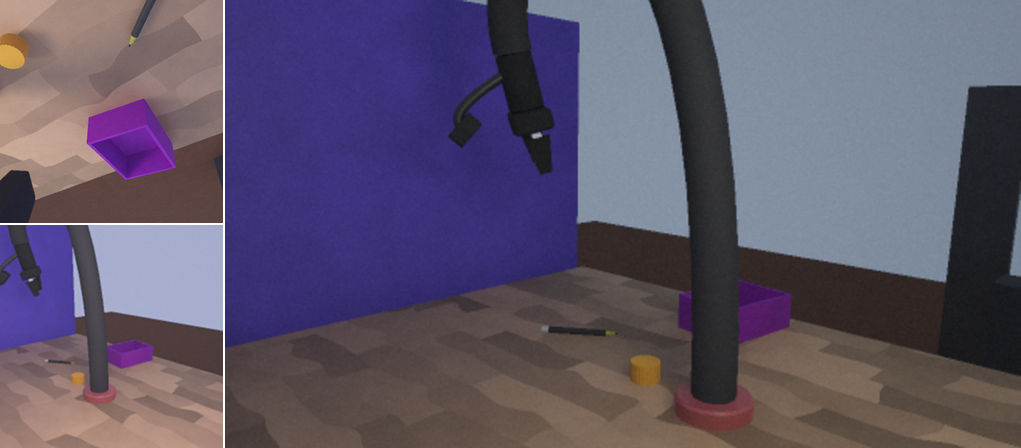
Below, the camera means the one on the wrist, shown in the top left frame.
hmm, the cap... left of my hand or right? Format: JSON
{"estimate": "left"}
quick check: the bin left or right of the tool tip
Format: JSON
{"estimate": "left"}
The cap: how far in front of the fingers, along the direction the hand points? Report lengths in meters. A rough figure will do. Format: JSON
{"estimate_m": 0.24}
What distance is the pen from the robot's fingertips? Report lengths in meters. A rough figure will do. Format: JSON
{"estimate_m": 0.26}
How far must the end effector move forward until its tips are level with the bin? Report lengths in meters. A rough figure will do. Format: JSON
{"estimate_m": 0.33}
